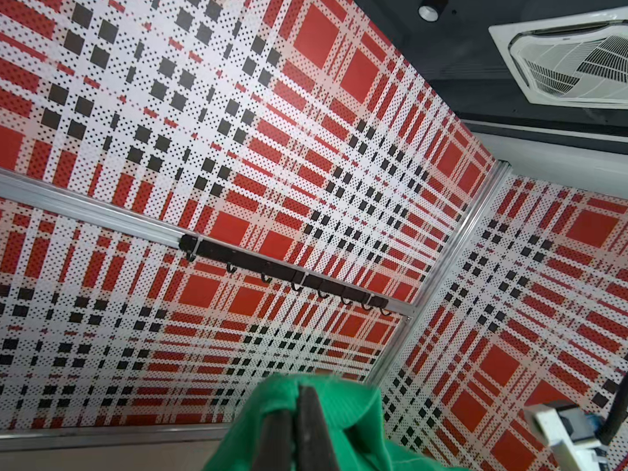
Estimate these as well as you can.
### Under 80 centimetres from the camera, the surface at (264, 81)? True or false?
True.

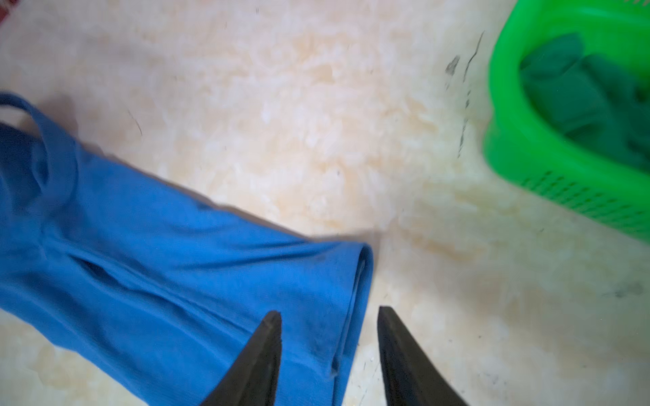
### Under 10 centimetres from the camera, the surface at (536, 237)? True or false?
False.

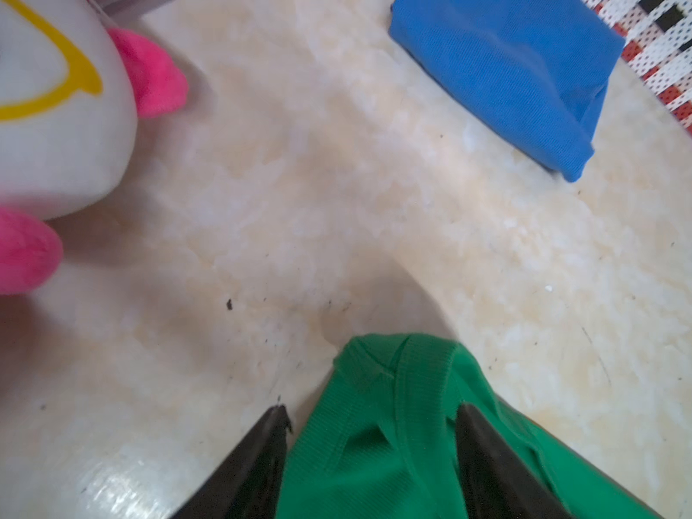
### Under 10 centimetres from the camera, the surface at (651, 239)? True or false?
False.

